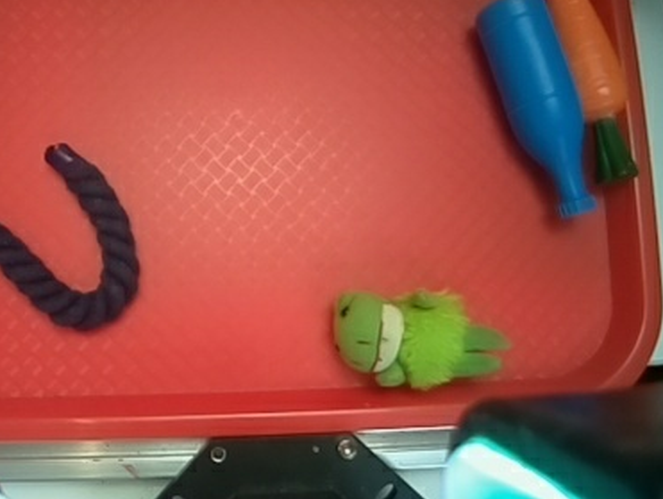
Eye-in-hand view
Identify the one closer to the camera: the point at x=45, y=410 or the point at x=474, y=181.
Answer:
The point at x=45, y=410
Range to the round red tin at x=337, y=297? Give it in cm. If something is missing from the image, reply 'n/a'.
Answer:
n/a
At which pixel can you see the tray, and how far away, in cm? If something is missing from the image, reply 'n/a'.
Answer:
x=233, y=76, 29.5 cm
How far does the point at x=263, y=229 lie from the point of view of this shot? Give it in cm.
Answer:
29.0 cm
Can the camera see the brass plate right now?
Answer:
No
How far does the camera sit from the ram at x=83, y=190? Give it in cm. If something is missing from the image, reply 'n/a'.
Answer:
n/a
